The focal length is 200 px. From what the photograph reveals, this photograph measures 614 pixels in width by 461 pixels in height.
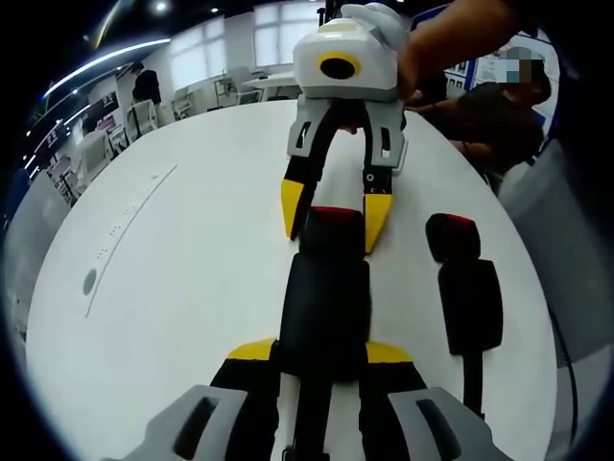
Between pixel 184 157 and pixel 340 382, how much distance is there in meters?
0.416

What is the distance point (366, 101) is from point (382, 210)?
0.094 meters

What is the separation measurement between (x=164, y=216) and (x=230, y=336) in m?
0.182

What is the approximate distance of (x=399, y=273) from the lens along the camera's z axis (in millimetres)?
156

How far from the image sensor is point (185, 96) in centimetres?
228.0

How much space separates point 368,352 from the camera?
3.61 inches

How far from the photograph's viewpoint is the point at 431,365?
0.356 feet

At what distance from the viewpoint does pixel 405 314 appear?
134 millimetres

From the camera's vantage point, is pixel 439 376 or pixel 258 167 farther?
pixel 258 167

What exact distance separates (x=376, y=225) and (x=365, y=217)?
0.011m

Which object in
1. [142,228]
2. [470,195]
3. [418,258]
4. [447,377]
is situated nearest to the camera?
[447,377]

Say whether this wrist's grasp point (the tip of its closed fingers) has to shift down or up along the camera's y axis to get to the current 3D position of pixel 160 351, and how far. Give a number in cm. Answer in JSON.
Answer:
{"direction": "down", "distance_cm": 2.5}

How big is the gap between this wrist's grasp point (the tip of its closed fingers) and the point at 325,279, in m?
0.039

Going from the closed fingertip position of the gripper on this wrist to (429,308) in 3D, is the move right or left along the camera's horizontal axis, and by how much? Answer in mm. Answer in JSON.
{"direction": "right", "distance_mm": 85}

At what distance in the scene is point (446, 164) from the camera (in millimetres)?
280

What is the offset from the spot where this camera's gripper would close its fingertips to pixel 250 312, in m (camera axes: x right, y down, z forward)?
(-0.050, -0.010, 0.021)

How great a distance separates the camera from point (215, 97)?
2.668 metres

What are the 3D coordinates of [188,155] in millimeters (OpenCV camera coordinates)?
(-247, -176, 310)

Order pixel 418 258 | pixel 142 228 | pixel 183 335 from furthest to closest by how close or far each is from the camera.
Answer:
pixel 142 228 → pixel 418 258 → pixel 183 335

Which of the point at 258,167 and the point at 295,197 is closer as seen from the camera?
the point at 295,197

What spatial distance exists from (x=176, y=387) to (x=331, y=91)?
0.836 feet

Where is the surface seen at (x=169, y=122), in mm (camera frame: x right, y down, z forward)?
(-2168, -1826, 2005)

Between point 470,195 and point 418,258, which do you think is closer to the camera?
point 418,258

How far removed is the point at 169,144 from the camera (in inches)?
14.86

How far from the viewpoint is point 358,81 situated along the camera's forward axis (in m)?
0.107

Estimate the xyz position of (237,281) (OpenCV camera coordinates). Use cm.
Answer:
(-6.2, 2.9, 15.2)

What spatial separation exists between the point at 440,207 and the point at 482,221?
0.221 ft
